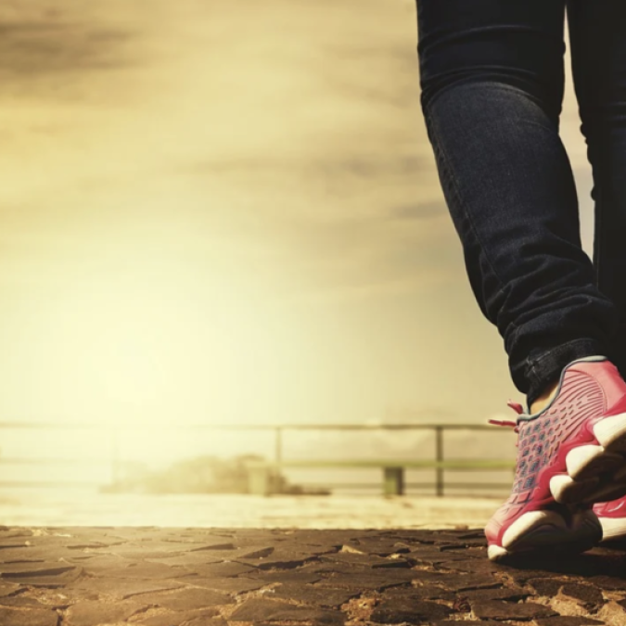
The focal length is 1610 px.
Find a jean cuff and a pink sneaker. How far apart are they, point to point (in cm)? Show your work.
Jean cuff: at (552, 365), depth ≈ 162.6 cm
Pink sneaker: at (575, 463), depth ≈ 155.5 cm
Difference in the image plane ≈ 9.3 cm
Depth difference = 162.6 - 155.5 = 7.1 cm
Total distance = √(difference in the image plane² + depth difference²) = √(9.3² + 7.1²) = 11.7 cm
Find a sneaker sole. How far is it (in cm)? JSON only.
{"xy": [612, 460], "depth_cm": 155.0}
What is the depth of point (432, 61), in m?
1.768
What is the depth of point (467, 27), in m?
1.724
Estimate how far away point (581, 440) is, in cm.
157.6
